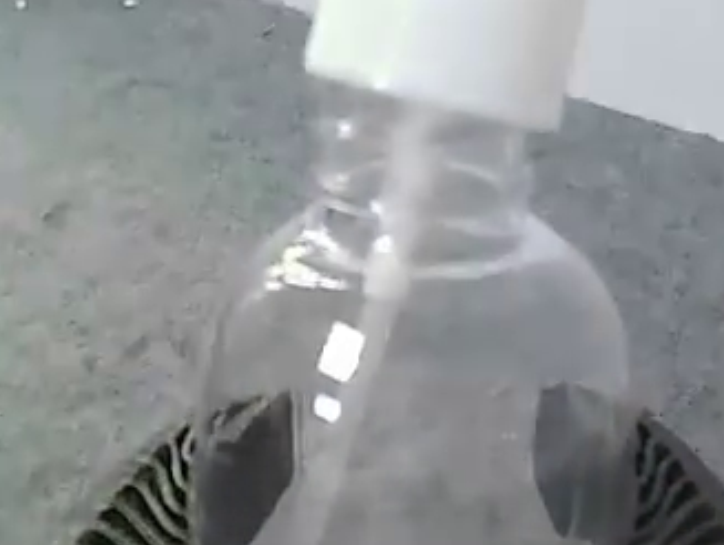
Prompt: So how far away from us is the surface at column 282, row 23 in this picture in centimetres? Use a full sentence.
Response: The surface at column 282, row 23 lies at roughly 64.3 centimeters from the camera.

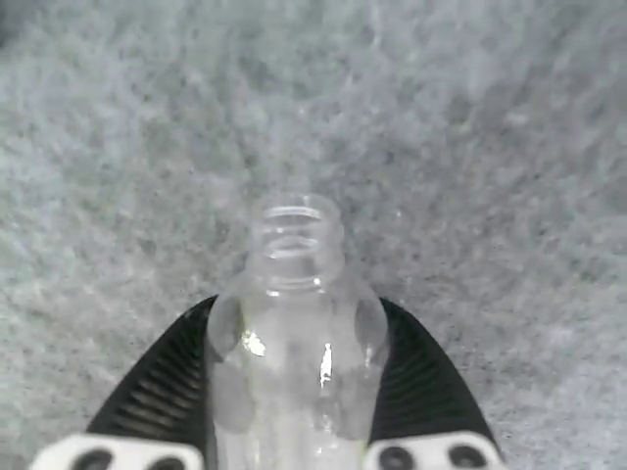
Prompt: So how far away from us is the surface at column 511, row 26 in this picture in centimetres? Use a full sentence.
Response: The surface at column 511, row 26 lies at roughly 9.6 centimeters from the camera.

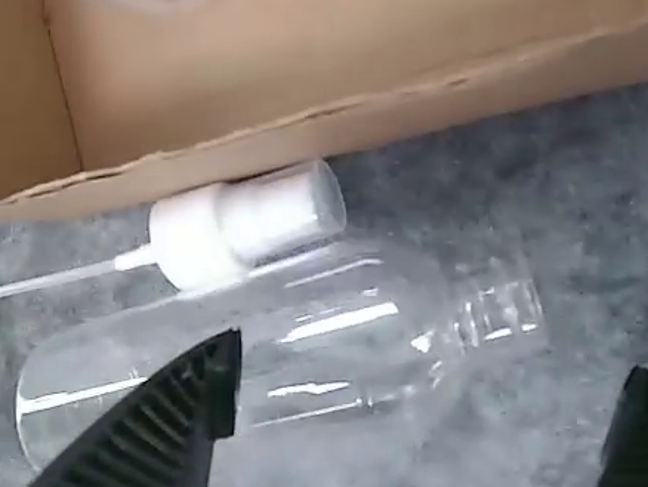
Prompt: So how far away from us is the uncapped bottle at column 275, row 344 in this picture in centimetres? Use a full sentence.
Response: The uncapped bottle at column 275, row 344 lies at roughly 16.0 centimeters from the camera.

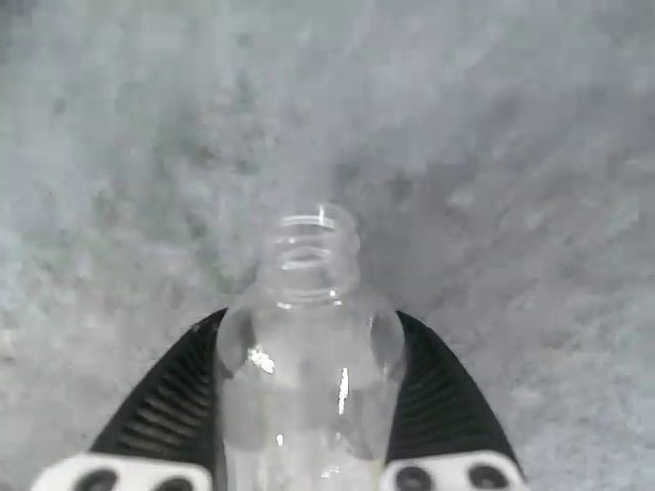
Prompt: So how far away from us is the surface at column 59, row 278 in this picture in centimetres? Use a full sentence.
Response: The surface at column 59, row 278 lies at roughly 12.9 centimeters from the camera.

